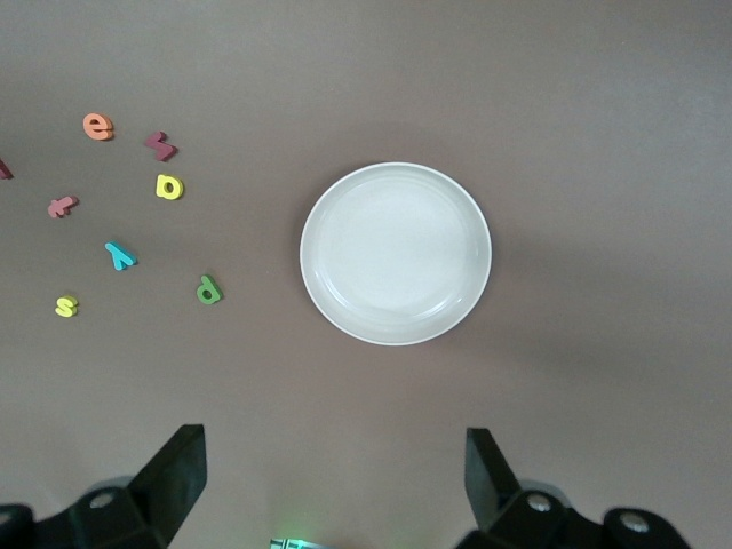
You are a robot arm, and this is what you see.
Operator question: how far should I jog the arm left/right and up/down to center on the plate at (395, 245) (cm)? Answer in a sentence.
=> Move the gripper 4 cm to the right and 6 cm up.
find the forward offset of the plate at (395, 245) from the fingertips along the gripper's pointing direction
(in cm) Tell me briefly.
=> 32 cm ahead.
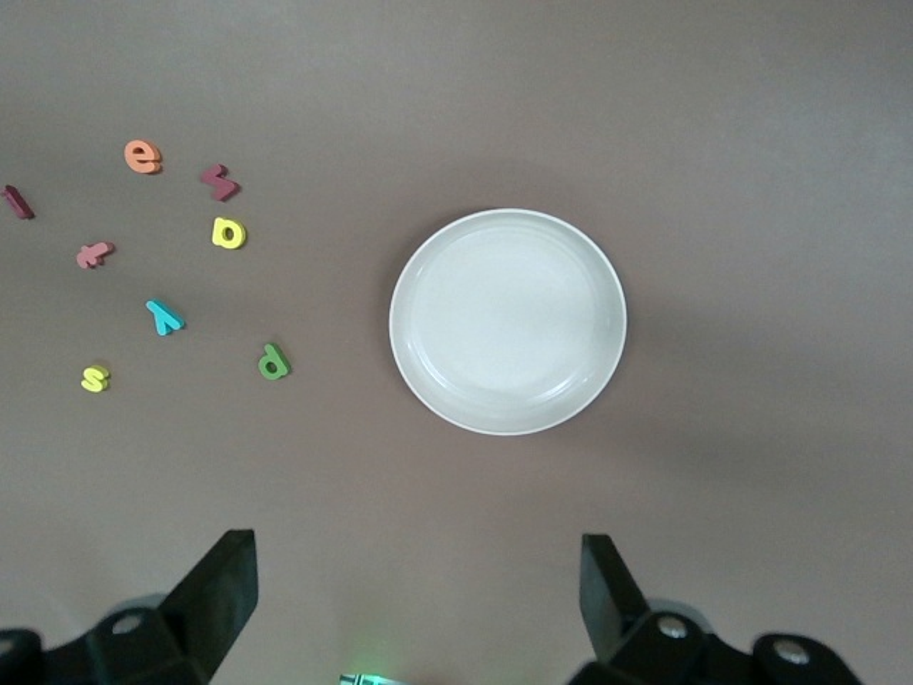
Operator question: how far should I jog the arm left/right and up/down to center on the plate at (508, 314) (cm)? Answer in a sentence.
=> Move the gripper 6 cm to the right and 5 cm up.
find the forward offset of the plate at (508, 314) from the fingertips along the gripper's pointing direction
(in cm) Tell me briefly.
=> 32 cm ahead.
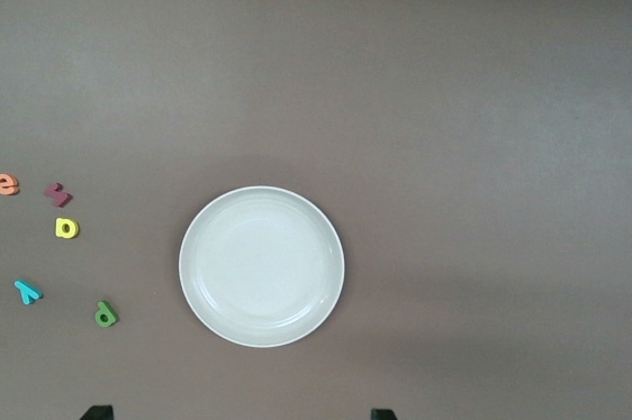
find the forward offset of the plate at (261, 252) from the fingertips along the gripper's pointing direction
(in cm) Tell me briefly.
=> 38 cm ahead.
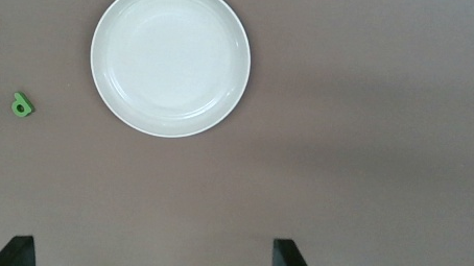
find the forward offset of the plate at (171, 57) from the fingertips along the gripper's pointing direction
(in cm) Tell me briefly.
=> 37 cm ahead.
